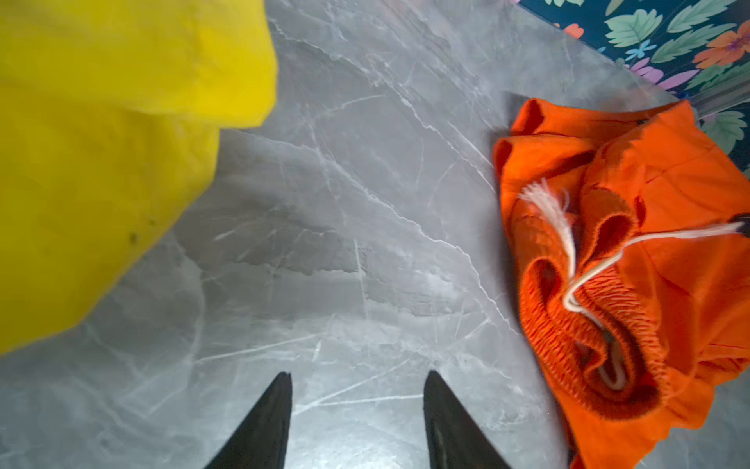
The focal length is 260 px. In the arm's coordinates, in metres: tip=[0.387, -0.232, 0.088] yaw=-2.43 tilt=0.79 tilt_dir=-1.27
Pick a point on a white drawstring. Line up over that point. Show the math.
White drawstring: pixel (537, 194)
Spot straight below the gripper: (312, 356)
Gap right in the picture ≈ 0.186 m
Gap up in the picture ≈ 0.114 m
Picture right, in the arm's axes = (cos(yaw), sin(yaw)) = (cos(-2.43), sin(-2.43)) = (-0.757, -0.653)
Picture up, in the arm's axes = (-sin(yaw), cos(yaw)) = (0.653, -0.757)
Move = gap right · picture right + gap up · picture up = 0.186 · (-0.757, -0.653) + 0.114 · (0.653, -0.757) = (-0.066, -0.208) m
Goal = tip + move = (0.387, -0.232) + (-0.066, -0.208) = (0.321, -0.440) m
Distance to move = √((-0.066)² + (-0.208)²) = 0.218 m
Lined up before moving (within 0.02 m)? 0.218 ≥ 0.02, so no
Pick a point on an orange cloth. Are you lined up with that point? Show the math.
Orange cloth: pixel (647, 176)
Spot straight below the gripper: (312, 356)
Gap right in the picture ≈ 0.303 m
Gap up in the picture ≈ 0.137 m
Picture right, in the arm's axes = (cos(yaw), sin(yaw)) = (cos(-2.43), sin(-2.43)) = (-0.757, -0.653)
Picture up, in the arm's axes = (-sin(yaw), cos(yaw)) = (0.653, -0.757)
Move = gap right · picture right + gap up · picture up = 0.303 · (-0.757, -0.653) + 0.137 · (0.653, -0.757) = (-0.140, -0.302) m
Goal = tip + move = (0.387, -0.232) + (-0.140, -0.302) = (0.247, -0.534) m
Distance to move = √((-0.140)² + (-0.302)²) = 0.333 m
Lined up (within 0.02 m)? 0.333 ≥ 0.02, so no
